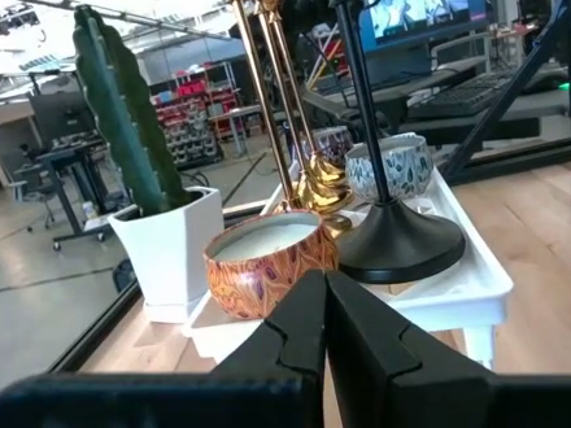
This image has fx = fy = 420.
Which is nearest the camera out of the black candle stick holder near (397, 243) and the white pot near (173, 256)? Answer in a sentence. Of the black candle stick holder near (397, 243) and the white pot near (173, 256), the one in front from the camera's view is the black candle stick holder.
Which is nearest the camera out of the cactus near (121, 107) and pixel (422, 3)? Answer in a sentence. Of the cactus near (121, 107) and pixel (422, 3), the one in front from the camera's view is the cactus near (121, 107).
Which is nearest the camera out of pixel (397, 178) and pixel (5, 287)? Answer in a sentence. Of pixel (397, 178) and pixel (5, 287), the one in front from the camera's view is pixel (397, 178).
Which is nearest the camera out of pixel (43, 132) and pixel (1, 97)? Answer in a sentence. Of pixel (43, 132) and pixel (1, 97), the one in front from the camera's view is pixel (43, 132).
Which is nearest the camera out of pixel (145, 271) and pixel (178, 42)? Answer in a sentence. Of pixel (145, 271) and pixel (178, 42), the one in front from the camera's view is pixel (145, 271).
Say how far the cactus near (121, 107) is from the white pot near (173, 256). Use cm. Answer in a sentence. Measured in 3D, the distance from the cactus near (121, 107) to the white pot near (173, 256) is 17.5 centimeters.
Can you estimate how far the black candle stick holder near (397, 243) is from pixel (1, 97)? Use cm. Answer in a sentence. The distance of pixel (1, 97) from the black candle stick holder near (397, 243) is about 565.0 centimeters.
